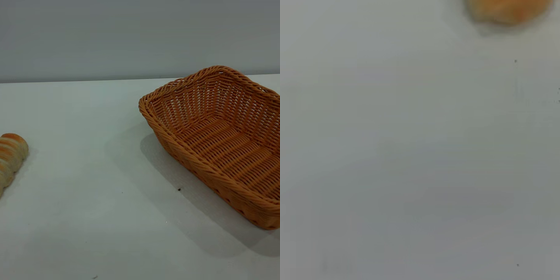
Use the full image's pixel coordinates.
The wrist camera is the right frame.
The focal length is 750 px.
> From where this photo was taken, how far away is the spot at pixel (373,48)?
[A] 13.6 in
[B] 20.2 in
[B] 20.2 in
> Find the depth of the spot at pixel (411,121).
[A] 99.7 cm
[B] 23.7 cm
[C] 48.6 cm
[C] 48.6 cm
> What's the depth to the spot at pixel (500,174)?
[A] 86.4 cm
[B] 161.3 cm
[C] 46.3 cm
[C] 46.3 cm
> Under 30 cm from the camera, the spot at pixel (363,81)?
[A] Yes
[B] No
[B] No
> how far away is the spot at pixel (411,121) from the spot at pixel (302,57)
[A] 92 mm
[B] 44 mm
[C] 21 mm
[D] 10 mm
[A] 92 mm
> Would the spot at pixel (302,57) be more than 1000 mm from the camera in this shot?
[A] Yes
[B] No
[B] No
